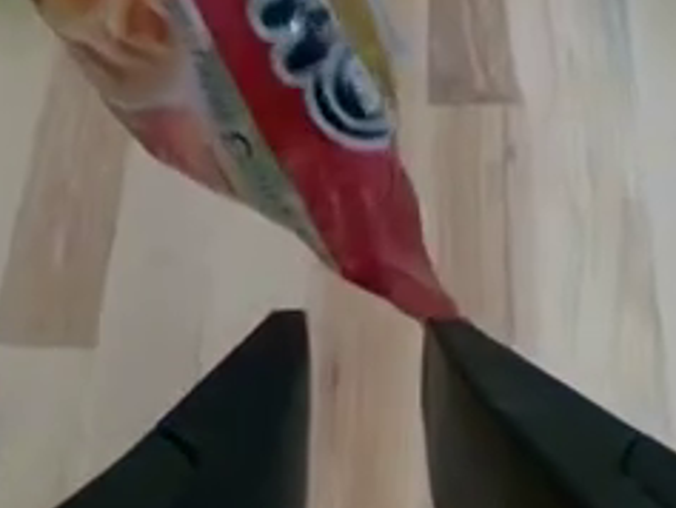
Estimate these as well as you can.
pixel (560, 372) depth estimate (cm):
35.1
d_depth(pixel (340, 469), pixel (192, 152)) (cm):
22.4
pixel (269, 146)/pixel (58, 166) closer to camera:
pixel (269, 146)
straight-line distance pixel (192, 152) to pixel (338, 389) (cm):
24.6
